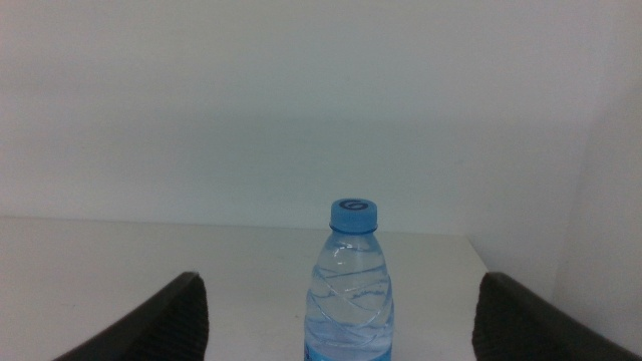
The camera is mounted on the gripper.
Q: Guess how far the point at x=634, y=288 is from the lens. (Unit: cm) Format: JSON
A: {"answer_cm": 49.5}
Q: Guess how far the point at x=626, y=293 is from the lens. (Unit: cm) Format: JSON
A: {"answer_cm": 50.8}
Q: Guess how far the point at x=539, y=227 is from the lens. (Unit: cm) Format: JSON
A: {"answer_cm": 63.8}
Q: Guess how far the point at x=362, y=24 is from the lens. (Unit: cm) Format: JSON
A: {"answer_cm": 55.6}
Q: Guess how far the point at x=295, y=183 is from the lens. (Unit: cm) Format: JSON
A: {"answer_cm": 63.5}
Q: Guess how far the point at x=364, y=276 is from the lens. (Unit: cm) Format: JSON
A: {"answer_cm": 30.0}
